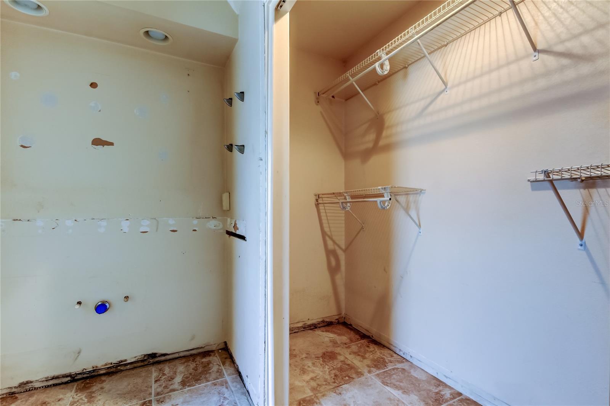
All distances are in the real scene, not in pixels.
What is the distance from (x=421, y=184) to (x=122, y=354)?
223cm

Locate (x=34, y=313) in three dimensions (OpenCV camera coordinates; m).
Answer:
(-1.55, 0.63, 1.53)

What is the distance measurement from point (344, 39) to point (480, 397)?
2.58 m

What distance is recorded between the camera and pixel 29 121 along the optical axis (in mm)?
1531

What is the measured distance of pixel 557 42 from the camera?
1.18m

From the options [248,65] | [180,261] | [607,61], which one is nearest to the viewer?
[607,61]

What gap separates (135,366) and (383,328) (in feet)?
5.72

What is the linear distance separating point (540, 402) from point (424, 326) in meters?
0.61

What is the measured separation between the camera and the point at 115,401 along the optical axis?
143 centimetres

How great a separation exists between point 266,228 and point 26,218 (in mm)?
1445

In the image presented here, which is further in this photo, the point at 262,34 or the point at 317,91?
the point at 317,91

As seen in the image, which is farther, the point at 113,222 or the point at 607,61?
the point at 113,222

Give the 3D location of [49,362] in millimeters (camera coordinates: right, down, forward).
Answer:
(-1483, 925, 1549)

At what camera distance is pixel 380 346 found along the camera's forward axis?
2031mm

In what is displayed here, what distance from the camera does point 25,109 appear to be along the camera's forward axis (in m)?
1.53

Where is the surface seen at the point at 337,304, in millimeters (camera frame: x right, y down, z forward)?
(303, 943, 2475)

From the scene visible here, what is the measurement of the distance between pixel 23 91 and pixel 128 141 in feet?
1.83

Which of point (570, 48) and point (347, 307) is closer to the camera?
point (570, 48)

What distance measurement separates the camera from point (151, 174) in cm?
180

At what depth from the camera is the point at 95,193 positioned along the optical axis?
1.66 meters

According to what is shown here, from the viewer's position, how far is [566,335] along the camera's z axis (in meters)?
1.13

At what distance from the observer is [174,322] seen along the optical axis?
1836mm

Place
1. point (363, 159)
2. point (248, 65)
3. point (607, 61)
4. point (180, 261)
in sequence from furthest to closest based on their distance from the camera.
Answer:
point (363, 159) > point (180, 261) > point (248, 65) > point (607, 61)
